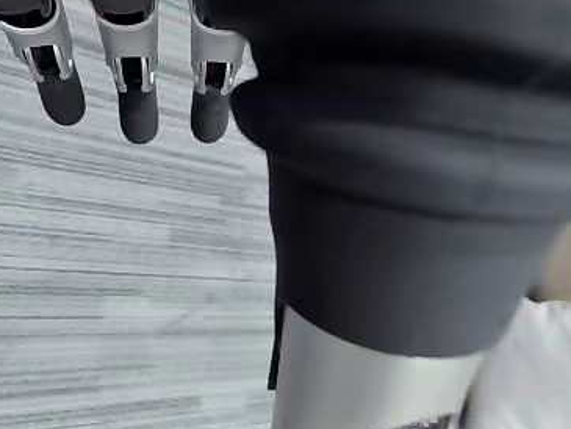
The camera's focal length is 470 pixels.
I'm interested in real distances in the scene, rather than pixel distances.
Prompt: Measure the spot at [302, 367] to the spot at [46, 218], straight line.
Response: 58.1cm

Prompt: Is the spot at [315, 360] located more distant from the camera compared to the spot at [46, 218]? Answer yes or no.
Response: no

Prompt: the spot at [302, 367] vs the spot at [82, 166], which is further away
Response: the spot at [82, 166]

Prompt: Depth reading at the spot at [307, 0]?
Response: 5.3cm

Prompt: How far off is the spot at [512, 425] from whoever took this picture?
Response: 116.5cm

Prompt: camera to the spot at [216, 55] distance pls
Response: 14.5cm

